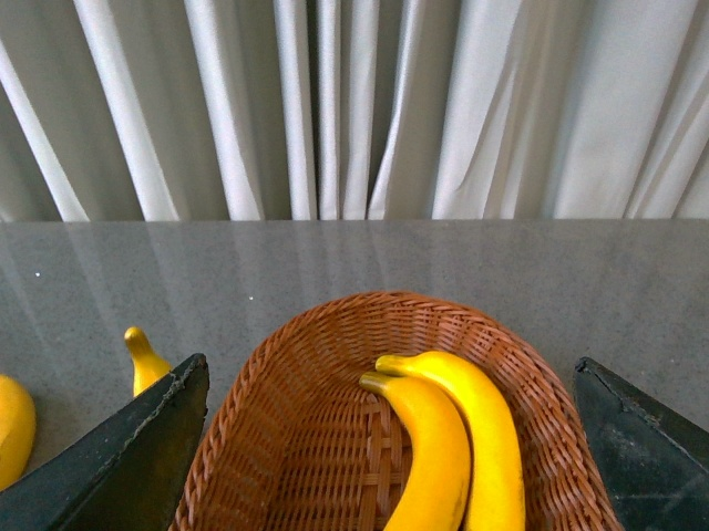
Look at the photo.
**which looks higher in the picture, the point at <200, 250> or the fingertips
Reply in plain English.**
In the picture, the point at <200, 250> appears higher than the fingertips.

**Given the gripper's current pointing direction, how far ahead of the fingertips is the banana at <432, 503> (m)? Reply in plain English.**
Looking down the gripper's axis, the fingertips are behind the banana at <432, 503> by 0.076 m.

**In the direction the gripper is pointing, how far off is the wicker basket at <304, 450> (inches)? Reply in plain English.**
Moving straight along its axis, the tool tip reaches the level of the wicker basket at <304, 450> after 5.7 in.

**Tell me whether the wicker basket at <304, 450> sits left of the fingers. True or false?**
True.

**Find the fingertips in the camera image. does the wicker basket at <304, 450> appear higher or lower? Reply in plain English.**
In the camera image, the wicker basket at <304, 450> appears lower than the fingertips.

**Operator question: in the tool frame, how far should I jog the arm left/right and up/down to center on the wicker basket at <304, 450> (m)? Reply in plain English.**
To center the wicker basket at <304, 450> on the tool axis, the gripper moves 0.047 m to the left and 0.216 m down.

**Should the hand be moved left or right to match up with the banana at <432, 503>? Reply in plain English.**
To grasp the banana at <432, 503>, the jaws have to slide right.

